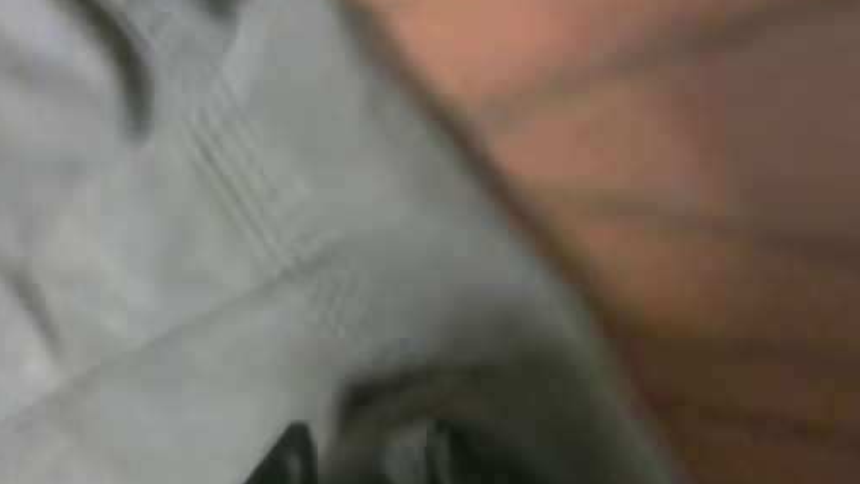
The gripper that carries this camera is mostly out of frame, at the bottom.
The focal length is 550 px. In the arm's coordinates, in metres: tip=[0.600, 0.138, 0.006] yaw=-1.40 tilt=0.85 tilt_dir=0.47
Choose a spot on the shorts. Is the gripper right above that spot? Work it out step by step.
Shorts: pixel (85, 264)
Going straight down, the gripper lands at: (381, 464)
Offset right in the picture ≈ -0.081 m
Offset up in the picture ≈ 0.049 m
Picture right, in the arm's axes = (cos(yaw), sin(yaw)) = (cos(-1.40), sin(-1.40)) = (0.170, -0.985)
Picture up, in the arm's axes = (-sin(yaw), cos(yaw)) = (0.985, 0.170)
Move = offset right * picture right + offset up * picture up = -0.081 * (0.170, -0.985) + 0.049 * (0.985, 0.170) = (0.034, 0.088) m
New position = tip + move = (0.600, 0.138) + (0.034, 0.088) = (0.634, 0.226) m
Length of the move = sqrt(0.034^2 + 0.088^2) = 0.094 m
Lined up (within 0.02 m)? 0.094 >= 0.02, so no
